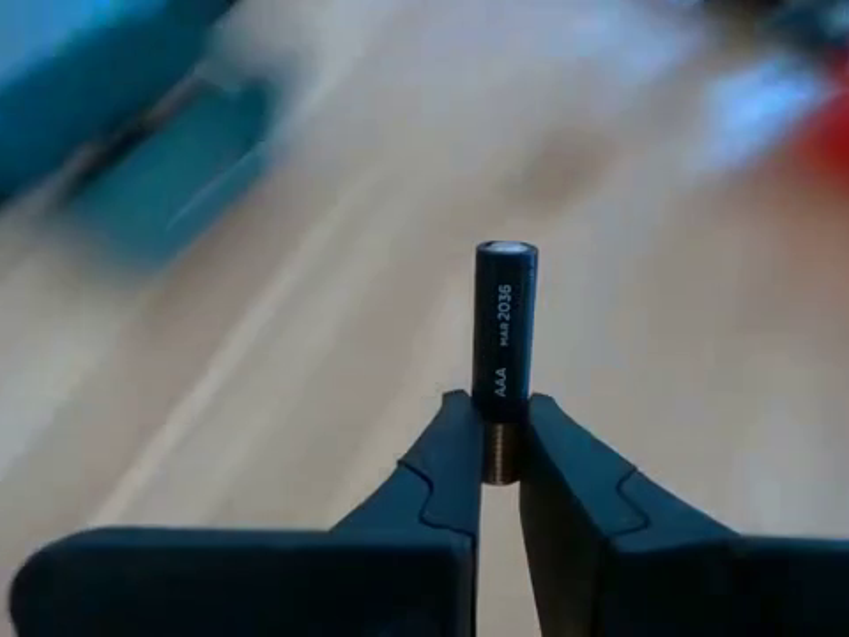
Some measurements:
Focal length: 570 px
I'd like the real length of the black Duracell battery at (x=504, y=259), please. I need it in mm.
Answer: 42 millimeters
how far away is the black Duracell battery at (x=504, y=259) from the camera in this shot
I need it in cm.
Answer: 9.6 centimeters
